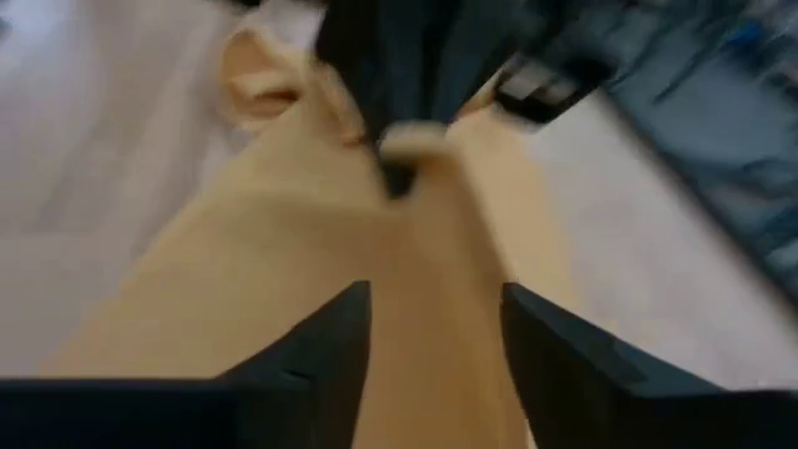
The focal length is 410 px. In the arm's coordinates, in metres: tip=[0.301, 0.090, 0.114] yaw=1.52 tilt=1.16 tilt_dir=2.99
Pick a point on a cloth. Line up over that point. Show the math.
Cloth: at (312, 237)
Spot straight below the gripper: (361, 447)
Offset right in the picture ~ -0.045 m
Offset up in the picture ~ 0.128 m
Picture right, in the arm's axes = (cos(yaw), sin(yaw)) = (cos(1.52), sin(1.52)) = (0.051, 0.999)
Picture up, in the arm's axes = (-sin(yaw), cos(yaw)) = (-0.999, 0.051)
Move = offset right * picture right + offset up * picture up = -0.045 * (0.051, 0.999) + 0.128 * (-0.999, 0.051) = (-0.130, -0.038) m
Target = tip + move = (0.301, 0.090) + (-0.130, -0.038) = (0.171, 0.052) m
Length of the move = sqrt((-0.130)**2 + (-0.038)**2) = 0.135 m
Lined up to begin with (within 0.02 m)? 0.135 >= 0.02, so no
